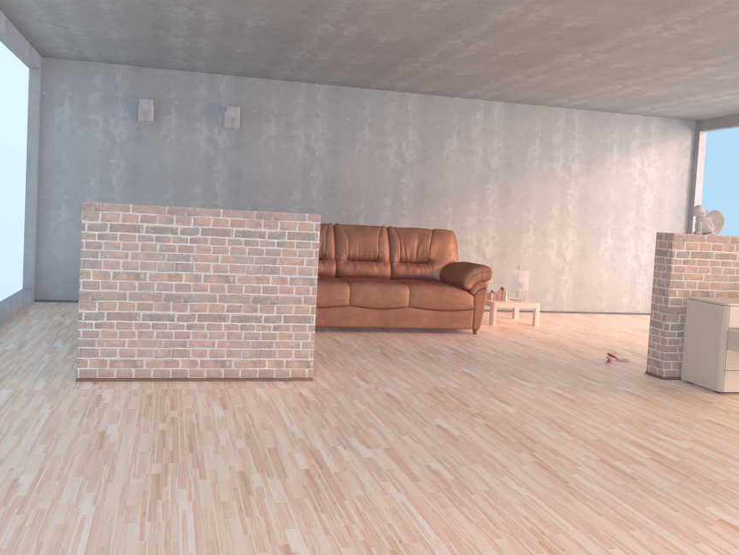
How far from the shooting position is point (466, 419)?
416 centimetres

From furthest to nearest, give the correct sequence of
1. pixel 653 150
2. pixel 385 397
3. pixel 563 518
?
pixel 653 150 > pixel 385 397 > pixel 563 518

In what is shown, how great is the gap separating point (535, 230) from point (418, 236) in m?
2.05

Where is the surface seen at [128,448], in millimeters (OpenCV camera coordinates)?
(-1050, 744, 3360)

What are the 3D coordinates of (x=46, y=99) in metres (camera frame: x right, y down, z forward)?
(-3.26, -1.80, 7.68)

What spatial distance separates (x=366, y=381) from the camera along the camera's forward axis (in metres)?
4.93

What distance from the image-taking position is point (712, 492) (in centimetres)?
320

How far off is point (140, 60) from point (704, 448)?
6.18 m

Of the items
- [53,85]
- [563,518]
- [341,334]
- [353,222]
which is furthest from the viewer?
[353,222]

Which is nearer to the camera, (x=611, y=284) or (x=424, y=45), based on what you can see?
(x=424, y=45)

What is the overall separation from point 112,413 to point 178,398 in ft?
1.45

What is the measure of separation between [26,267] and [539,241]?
18.7ft

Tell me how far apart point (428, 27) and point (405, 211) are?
334 centimetres

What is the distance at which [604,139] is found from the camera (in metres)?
9.30

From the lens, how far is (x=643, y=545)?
8.63 feet

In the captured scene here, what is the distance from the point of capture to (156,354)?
462cm

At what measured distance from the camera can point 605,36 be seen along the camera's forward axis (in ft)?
18.3

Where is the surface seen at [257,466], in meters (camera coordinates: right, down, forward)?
(-0.47, 0.79, 3.22)

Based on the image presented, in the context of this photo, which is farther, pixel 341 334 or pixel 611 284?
pixel 611 284

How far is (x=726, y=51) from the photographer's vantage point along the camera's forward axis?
5.83 metres

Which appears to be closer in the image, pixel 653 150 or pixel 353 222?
pixel 353 222

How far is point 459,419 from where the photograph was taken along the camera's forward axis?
163 inches

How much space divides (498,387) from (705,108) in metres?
5.35
